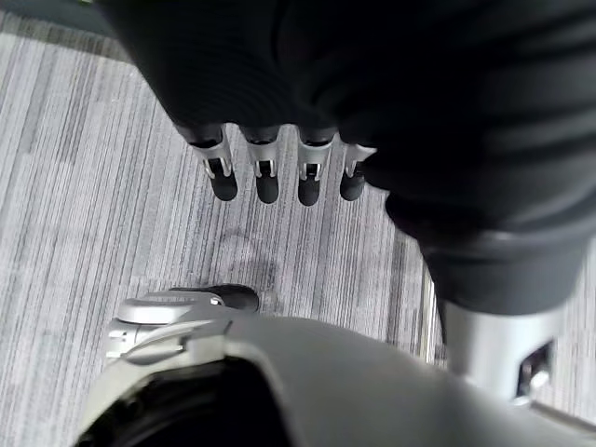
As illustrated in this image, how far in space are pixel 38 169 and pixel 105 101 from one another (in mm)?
174

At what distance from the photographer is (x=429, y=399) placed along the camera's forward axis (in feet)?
0.314

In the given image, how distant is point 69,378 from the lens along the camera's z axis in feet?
1.693

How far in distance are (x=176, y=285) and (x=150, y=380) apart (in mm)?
497

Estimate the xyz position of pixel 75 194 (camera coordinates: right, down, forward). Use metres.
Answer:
(-0.422, -0.086, 0.537)

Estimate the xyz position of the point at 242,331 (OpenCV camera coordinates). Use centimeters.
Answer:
(-2.1, 3.1, 9.9)

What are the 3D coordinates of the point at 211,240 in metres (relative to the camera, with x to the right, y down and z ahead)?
(-0.191, 0.001, 0.598)

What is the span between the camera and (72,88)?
0.546 meters

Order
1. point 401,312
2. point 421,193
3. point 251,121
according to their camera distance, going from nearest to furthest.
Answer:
point 421,193 < point 251,121 < point 401,312

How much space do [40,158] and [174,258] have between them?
0.293 m

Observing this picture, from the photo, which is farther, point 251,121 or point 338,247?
point 338,247

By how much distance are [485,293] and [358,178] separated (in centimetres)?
10.0

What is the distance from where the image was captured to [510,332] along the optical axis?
74mm

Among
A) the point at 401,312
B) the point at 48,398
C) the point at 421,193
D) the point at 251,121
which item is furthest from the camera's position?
the point at 401,312

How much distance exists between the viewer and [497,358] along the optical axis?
80 millimetres

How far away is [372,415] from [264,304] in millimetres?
548

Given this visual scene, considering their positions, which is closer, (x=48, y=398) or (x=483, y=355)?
(x=483, y=355)

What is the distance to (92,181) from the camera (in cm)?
54.5

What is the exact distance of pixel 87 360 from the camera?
0.525m

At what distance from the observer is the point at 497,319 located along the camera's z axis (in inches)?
2.85

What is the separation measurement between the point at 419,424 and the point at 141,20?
0.126m

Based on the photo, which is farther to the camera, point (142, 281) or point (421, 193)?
point (142, 281)

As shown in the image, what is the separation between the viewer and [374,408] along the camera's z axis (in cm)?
9.3
